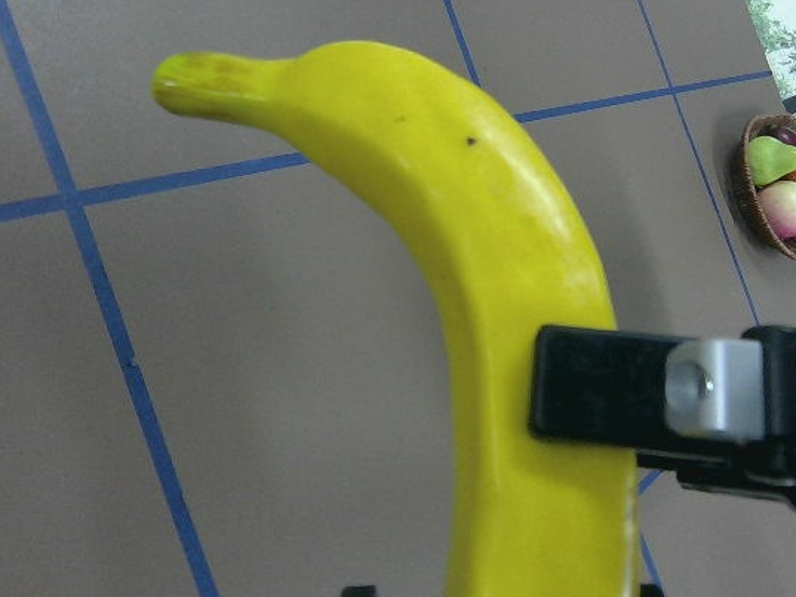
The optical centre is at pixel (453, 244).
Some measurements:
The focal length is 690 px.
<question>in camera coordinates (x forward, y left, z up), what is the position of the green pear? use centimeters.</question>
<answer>[98.2, -45.4, 12.2]</answer>
